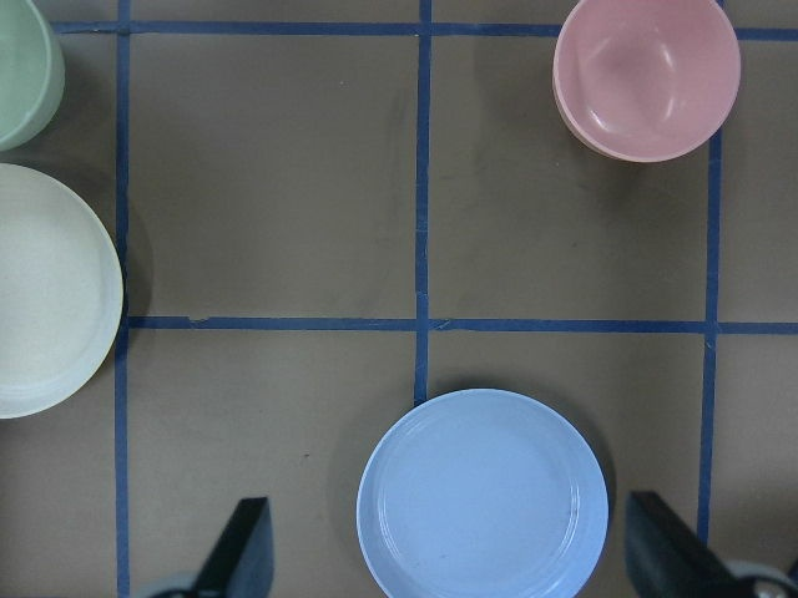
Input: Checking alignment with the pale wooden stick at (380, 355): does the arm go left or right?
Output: No pale wooden stick in this image
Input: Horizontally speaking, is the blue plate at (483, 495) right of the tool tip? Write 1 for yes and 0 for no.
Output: 1
